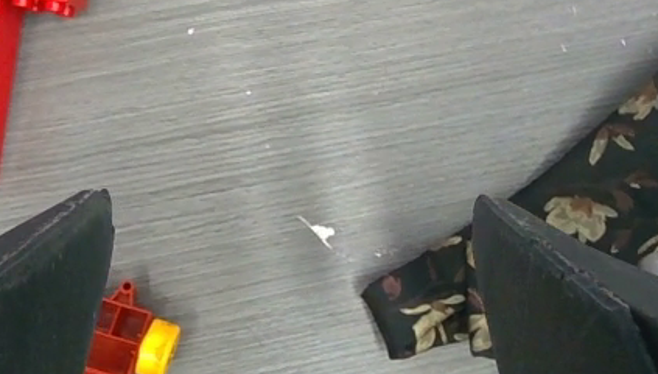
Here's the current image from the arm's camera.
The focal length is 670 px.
[request] How far are the spot at pixel (633, 282) and the spot at pixel (280, 298) from each other (centimetres)? Round it. Number only.
[reply] 27
[request] How far are the spot at pixel (444, 155) and the spot at pixel (147, 206) from each other (centimetres)? Round it. Number only.
[reply] 16
[request] How far are the spot at pixel (175, 92) and the spot at pixel (123, 217) from each other (centimetres)? Round it. Number only.
[reply] 7
[request] What depth does the camera see the spot at pixel (280, 298) at (centimetres)? Round it. Number only.
[reply] 35
[request] Give me the range from the camera to the spot at pixel (67, 116). (in centimetres) Round it. Number only.
[reply] 34
[request] Estimate the distance from the camera to the spot at pixel (633, 282). (in centimetres) Round it. Number only.
[reply] 10
[request] Quick one: depth of the spot at pixel (123, 217) (centimetres)? Round it. Number only.
[reply] 34
